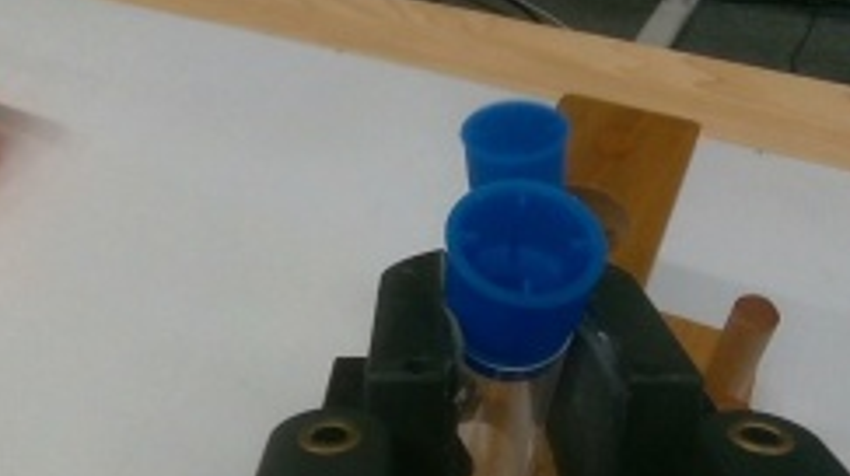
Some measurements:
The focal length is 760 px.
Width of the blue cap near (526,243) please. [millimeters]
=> 15 millimetres
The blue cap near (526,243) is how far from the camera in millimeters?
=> 80 millimetres
